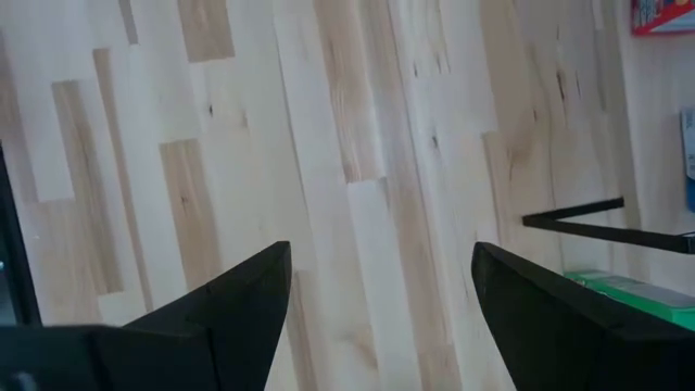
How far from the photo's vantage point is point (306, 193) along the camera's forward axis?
0.364m

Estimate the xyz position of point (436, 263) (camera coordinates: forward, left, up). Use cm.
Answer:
(37.9, -9.4, -7.0)

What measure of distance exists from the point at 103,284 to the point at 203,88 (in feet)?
0.719

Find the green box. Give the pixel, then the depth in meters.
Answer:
(641,292), 0.316 meters

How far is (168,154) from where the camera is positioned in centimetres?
34.9

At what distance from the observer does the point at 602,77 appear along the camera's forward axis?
394mm

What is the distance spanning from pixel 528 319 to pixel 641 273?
45.0 centimetres

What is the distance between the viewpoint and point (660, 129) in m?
0.240

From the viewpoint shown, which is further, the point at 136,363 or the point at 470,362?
the point at 470,362

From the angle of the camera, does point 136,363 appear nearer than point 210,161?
Yes

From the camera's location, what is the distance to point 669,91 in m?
0.239

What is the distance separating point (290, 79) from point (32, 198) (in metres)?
0.277

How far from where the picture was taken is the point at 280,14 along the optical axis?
0.356m

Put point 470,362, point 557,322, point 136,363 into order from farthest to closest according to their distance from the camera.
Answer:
point 470,362 > point 557,322 > point 136,363

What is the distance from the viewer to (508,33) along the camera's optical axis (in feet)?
1.250

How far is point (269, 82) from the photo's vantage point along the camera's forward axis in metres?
0.357

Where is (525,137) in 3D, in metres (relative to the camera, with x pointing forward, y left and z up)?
(0.386, -0.195, 0.068)

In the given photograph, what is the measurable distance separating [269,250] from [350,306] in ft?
0.959
